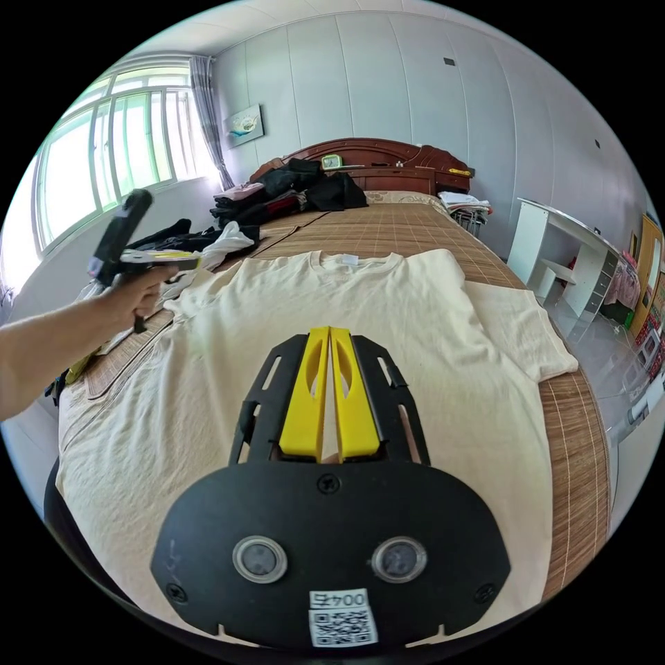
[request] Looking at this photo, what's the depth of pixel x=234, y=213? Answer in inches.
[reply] About 39.0 in
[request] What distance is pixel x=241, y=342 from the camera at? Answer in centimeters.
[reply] About 27.0 cm
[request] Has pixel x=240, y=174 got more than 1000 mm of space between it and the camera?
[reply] Yep
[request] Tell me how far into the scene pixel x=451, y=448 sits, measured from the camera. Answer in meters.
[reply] About 0.137 m
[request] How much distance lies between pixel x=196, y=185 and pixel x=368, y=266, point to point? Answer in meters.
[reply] About 2.484 m
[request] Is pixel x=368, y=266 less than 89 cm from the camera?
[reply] Yep
